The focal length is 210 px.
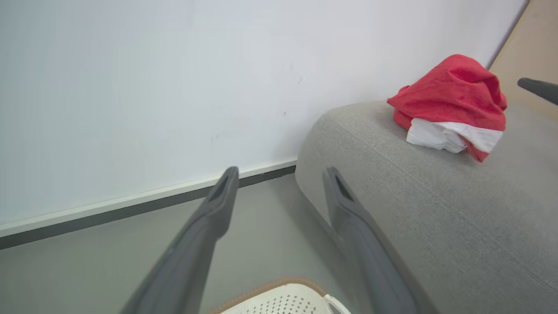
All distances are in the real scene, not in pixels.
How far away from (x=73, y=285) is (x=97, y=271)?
1.80 inches

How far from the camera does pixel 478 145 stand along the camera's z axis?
0.327 meters

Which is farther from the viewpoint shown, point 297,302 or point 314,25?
point 314,25

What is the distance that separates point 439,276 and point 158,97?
0.584 m

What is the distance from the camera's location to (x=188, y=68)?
41.1cm

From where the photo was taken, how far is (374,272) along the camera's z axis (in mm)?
62

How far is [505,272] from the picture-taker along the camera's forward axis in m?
0.258

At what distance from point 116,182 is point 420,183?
0.623 meters

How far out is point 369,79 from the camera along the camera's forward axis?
0.695 meters

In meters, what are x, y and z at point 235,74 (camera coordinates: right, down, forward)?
(-0.101, -0.203, 0.466)

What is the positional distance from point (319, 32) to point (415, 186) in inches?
16.27

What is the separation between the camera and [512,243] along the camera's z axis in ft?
0.870

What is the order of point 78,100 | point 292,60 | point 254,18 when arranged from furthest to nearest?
point 292,60 → point 254,18 → point 78,100

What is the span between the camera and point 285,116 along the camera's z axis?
0.608 meters

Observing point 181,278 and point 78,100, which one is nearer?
point 181,278

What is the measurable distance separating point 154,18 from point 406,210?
532mm

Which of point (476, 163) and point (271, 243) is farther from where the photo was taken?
point (271, 243)

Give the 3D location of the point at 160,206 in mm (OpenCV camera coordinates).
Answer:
(-329, 111, 568)

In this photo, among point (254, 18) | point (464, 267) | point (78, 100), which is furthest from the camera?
point (254, 18)

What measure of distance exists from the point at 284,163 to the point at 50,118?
0.565 meters

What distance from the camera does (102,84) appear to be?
0.355 metres

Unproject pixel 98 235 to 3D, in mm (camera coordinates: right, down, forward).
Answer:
(-436, 167, 482)

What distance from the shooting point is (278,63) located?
0.501 metres
